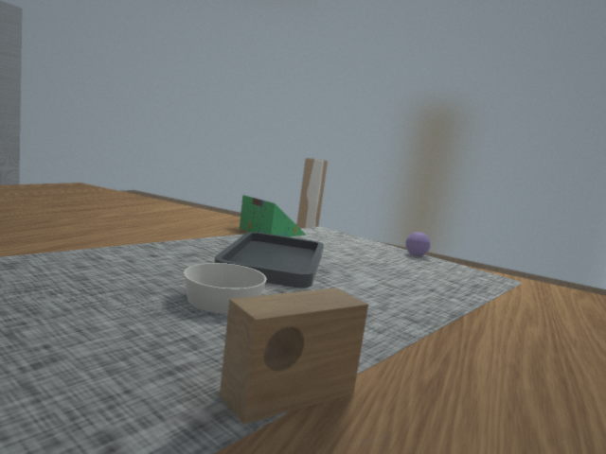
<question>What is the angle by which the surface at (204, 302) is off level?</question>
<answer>77°</answer>
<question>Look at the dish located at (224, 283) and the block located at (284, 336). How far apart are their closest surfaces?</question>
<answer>9.3 centimeters</answer>
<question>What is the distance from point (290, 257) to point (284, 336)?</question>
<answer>28.8 centimeters</answer>
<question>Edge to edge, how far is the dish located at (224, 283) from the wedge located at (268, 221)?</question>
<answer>22.4 centimeters</answer>
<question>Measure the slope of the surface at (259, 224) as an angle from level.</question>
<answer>90°</answer>
